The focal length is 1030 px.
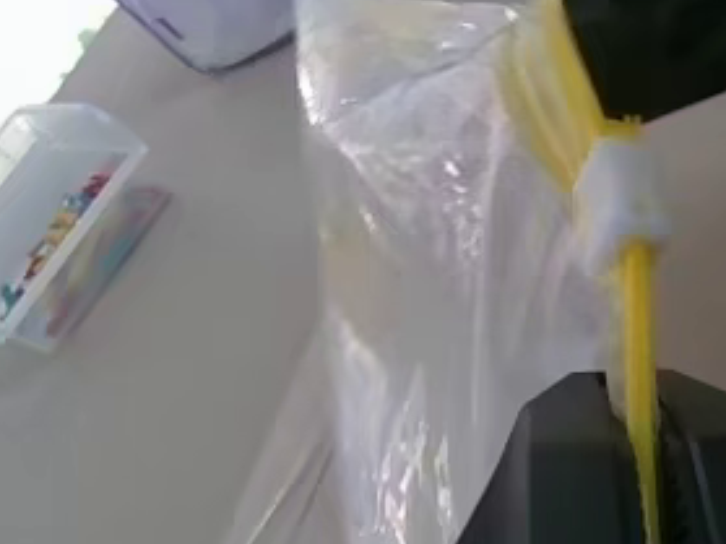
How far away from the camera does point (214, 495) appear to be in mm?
299

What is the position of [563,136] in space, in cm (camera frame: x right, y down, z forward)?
(2.3, -1.6, 11.8)

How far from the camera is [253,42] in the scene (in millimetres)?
488

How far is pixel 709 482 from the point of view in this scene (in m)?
0.07

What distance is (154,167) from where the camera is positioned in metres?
0.48

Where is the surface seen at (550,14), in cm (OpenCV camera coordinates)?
(2.1, -2.9, 11.6)

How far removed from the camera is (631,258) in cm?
10.1

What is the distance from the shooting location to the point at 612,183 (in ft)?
0.35

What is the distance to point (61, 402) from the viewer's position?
1.328 feet

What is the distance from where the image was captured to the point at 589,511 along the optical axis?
2.68 inches

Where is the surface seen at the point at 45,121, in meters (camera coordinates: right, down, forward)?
(-0.145, -0.069, 0.504)

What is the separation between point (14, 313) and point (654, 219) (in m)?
0.36

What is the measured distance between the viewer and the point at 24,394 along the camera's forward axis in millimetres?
431
